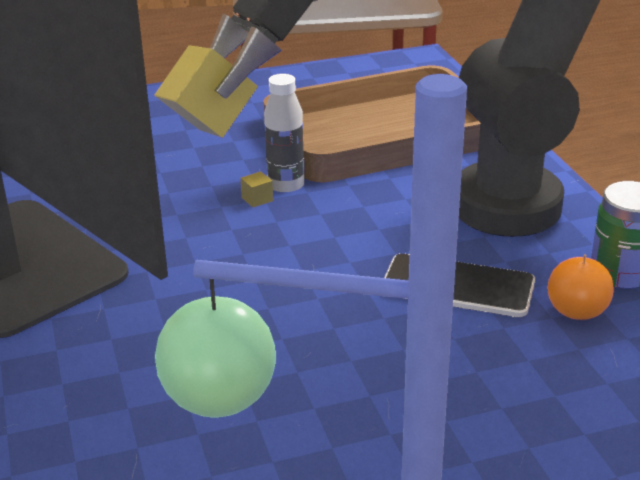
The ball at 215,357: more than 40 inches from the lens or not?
No
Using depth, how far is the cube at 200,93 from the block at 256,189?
9.7 inches
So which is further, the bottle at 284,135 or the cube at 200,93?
The bottle
